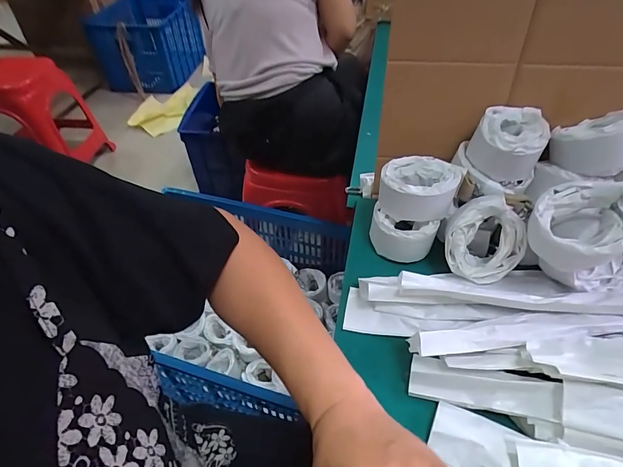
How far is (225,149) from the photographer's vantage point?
154.5cm

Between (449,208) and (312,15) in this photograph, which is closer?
(449,208)

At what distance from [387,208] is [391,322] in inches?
5.72

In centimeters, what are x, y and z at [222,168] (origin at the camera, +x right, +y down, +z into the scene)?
(-39.0, -28.6, 160.9)

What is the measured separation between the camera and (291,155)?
1010 millimetres

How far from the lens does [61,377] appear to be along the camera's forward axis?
177 mm

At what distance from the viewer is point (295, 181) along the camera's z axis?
104.5cm

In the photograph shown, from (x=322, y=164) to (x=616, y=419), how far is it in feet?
2.677

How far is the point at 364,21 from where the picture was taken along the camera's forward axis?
1.237m

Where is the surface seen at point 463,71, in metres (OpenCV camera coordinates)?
(0.206, -0.219, 0.497)

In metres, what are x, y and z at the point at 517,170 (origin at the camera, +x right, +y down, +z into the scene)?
(0.255, -0.079, 0.454)

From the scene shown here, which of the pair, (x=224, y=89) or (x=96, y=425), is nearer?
(x=96, y=425)

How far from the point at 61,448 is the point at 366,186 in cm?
49.8

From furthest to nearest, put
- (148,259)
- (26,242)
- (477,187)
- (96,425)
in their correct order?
(477,187) > (148,259) > (96,425) > (26,242)

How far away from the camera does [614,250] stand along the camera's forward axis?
35.5 centimetres

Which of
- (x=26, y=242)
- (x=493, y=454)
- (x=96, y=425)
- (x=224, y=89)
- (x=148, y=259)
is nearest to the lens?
(x=26, y=242)

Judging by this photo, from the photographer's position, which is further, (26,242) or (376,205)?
(376,205)

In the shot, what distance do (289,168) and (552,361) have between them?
835 mm

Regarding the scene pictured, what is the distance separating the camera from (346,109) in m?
0.910

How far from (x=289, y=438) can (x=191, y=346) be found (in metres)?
0.696

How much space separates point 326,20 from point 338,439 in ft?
3.473

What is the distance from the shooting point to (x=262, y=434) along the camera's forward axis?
501 mm

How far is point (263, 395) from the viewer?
27.00 inches
